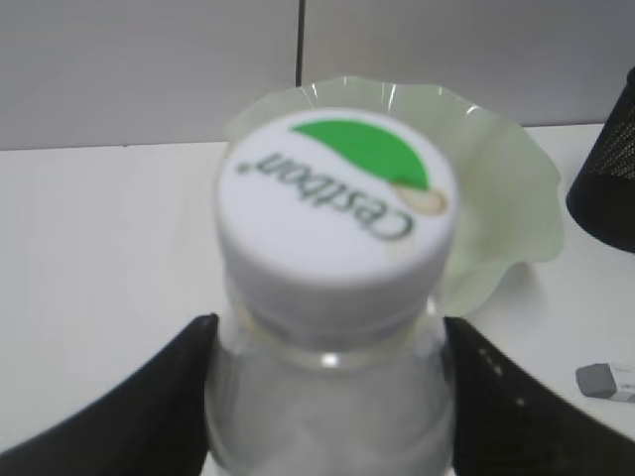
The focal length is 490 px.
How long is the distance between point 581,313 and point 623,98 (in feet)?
0.446

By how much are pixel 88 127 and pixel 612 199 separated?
371 millimetres

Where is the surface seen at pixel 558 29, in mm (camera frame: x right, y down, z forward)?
(186, -148, 382)

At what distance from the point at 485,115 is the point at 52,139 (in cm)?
31.7

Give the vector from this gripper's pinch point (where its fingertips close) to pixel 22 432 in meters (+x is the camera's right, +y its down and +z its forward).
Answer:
(-0.137, 0.061, 0.103)

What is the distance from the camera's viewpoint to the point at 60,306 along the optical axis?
0.273m

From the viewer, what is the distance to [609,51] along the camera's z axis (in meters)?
0.405

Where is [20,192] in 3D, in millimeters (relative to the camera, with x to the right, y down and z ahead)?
(-204, -19, 337)

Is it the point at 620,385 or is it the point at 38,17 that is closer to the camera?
the point at 620,385

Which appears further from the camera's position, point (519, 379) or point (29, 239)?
point (29, 239)

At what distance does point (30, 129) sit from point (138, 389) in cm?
34.1

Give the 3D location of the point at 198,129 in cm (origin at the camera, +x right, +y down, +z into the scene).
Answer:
(-9.3, -7.2, 38.4)

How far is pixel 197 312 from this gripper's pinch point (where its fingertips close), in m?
0.172

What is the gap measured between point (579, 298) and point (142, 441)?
0.296 metres

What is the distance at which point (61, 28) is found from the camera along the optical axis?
314mm

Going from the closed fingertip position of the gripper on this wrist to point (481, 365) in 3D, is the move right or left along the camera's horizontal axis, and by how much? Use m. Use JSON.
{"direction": "right", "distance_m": 0.028}

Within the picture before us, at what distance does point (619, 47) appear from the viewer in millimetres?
403

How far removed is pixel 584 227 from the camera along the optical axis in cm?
34.6

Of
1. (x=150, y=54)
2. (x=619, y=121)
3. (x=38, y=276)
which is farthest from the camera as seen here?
(x=150, y=54)

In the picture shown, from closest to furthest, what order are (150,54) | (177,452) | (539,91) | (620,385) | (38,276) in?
(177,452) → (620,385) → (38,276) → (150,54) → (539,91)

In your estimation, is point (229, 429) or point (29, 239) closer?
point (229, 429)

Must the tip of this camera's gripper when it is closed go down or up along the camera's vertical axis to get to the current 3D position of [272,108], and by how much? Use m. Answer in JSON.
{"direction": "up", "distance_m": 0.112}

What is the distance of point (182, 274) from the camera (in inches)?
11.62

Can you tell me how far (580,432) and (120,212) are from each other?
311 millimetres

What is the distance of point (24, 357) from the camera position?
250 millimetres

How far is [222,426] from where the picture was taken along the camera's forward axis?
0.101m

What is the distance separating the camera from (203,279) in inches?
11.54
